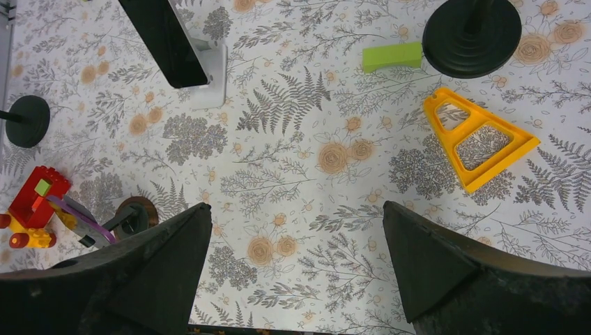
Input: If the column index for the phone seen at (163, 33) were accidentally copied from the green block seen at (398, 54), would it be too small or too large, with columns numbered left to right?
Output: too large
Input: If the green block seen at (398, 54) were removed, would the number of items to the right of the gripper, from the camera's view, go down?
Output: yes
